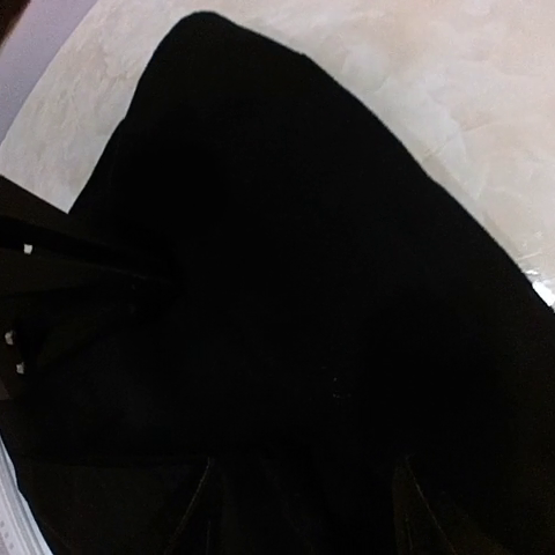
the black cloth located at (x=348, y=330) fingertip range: 4.7cm
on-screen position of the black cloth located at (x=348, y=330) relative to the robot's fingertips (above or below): above
